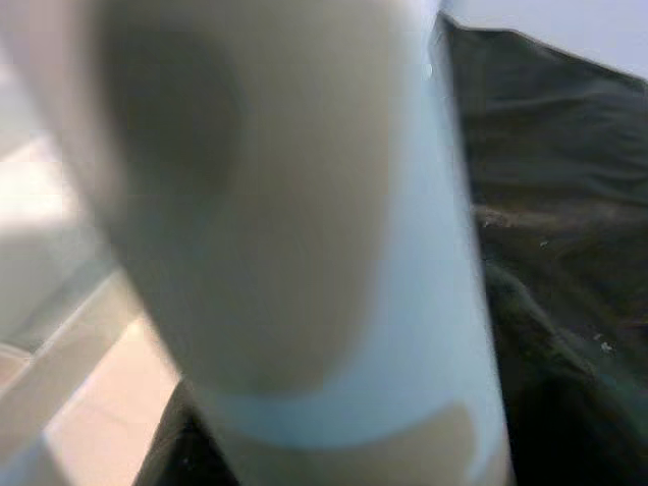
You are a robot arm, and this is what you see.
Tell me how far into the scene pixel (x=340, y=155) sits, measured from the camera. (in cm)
around 8.1 cm
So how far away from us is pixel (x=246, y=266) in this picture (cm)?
around 9.0 cm
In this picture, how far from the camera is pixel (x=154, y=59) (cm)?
around 10.8 cm
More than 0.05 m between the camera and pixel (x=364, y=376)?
yes
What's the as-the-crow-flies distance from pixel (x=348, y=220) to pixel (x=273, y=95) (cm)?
around 3.4 cm
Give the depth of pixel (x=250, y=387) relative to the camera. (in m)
around 0.086 m
